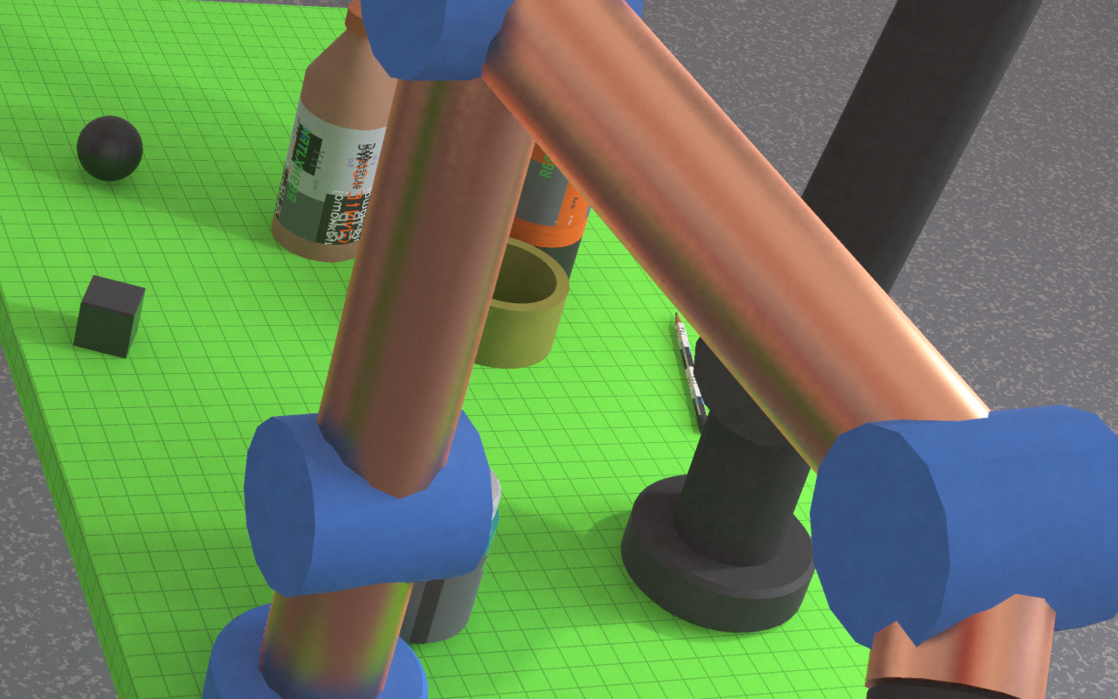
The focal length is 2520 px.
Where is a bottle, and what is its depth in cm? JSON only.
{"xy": [334, 148], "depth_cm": 171.9}
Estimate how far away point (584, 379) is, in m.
1.731
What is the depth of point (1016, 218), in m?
3.466
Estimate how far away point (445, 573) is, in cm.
130.5
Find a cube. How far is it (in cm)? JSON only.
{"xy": [109, 316], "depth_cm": 160.0}
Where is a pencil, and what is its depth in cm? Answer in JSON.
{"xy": [688, 372], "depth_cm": 176.0}
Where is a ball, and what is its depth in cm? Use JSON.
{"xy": [109, 148], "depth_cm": 175.5}
